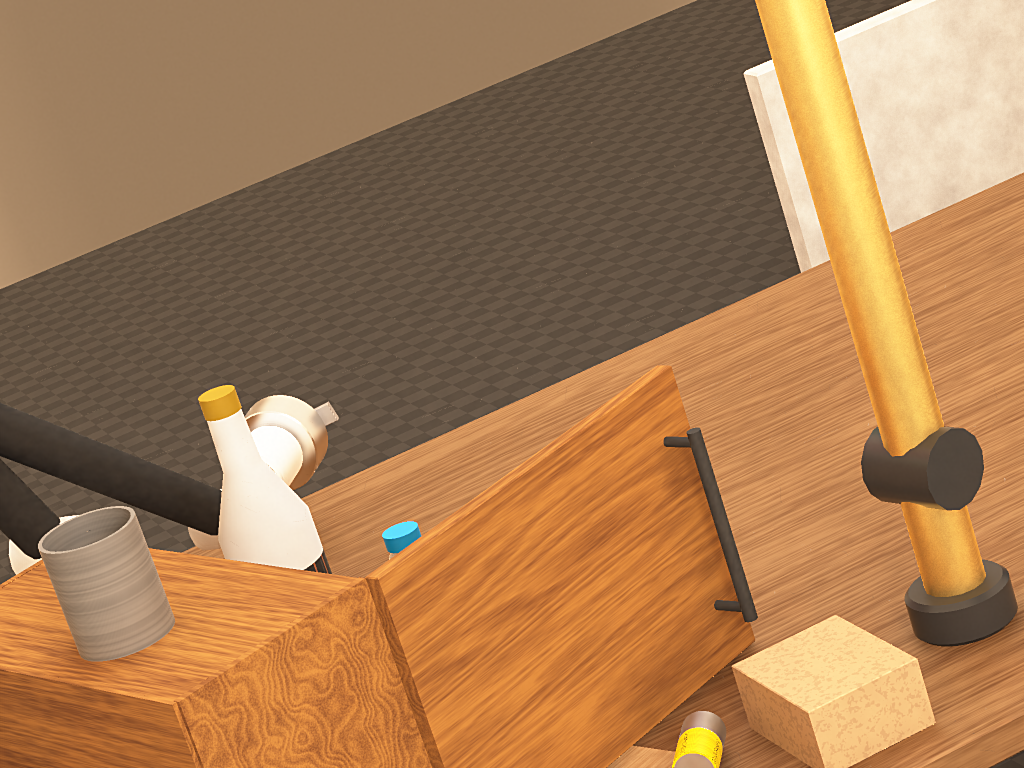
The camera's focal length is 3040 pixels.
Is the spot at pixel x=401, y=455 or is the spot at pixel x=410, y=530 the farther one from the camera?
The spot at pixel x=401, y=455.

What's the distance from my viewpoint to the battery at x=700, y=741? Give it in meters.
2.18 m.

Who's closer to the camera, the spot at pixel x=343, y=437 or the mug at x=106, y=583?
The mug at x=106, y=583.

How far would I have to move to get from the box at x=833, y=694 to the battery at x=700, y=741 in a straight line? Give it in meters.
0.11 m.

